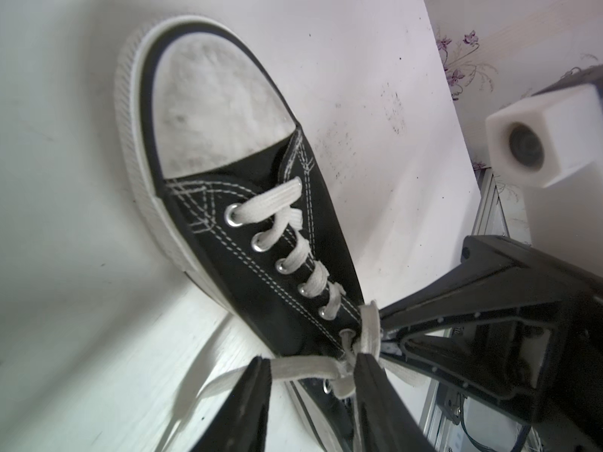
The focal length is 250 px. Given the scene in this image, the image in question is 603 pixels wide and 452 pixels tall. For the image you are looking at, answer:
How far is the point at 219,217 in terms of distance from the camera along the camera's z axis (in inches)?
3.88

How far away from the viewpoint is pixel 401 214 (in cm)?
25.8

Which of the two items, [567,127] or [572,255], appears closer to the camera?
[567,127]

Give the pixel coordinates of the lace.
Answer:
(369, 333)

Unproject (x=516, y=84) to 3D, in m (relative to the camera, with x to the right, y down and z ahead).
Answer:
(0.345, -0.213, 0.386)

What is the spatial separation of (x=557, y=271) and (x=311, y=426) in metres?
0.159

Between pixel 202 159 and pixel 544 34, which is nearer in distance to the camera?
pixel 202 159

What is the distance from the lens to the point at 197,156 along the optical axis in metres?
0.090

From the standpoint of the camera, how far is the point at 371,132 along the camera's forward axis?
22.5 centimetres

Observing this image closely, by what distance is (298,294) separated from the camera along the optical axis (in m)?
0.124

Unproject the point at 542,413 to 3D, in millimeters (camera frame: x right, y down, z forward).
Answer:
(112, 82, 113)

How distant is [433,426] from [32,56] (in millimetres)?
422

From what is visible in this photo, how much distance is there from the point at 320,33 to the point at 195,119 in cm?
14.6

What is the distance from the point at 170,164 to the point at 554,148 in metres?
0.138

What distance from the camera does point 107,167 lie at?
10.5cm

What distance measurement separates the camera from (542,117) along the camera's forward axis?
0.088 meters

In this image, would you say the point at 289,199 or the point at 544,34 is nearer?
the point at 289,199

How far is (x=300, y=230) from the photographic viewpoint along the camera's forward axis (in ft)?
0.448
